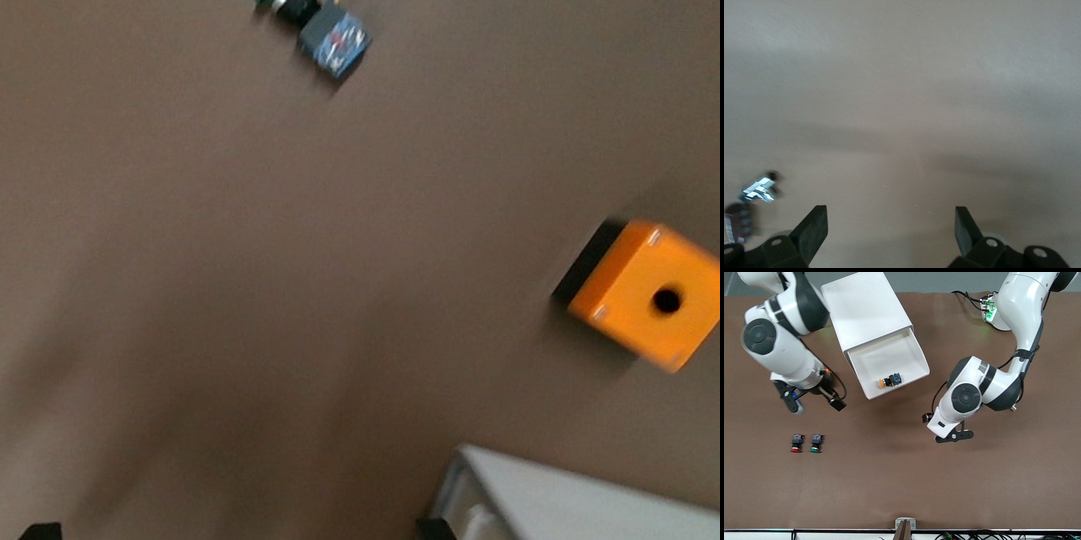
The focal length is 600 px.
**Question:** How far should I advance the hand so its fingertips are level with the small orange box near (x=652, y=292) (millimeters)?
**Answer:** 238

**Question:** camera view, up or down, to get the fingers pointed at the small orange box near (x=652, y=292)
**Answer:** up

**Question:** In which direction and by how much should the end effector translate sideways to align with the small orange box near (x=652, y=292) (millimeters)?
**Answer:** right by 263

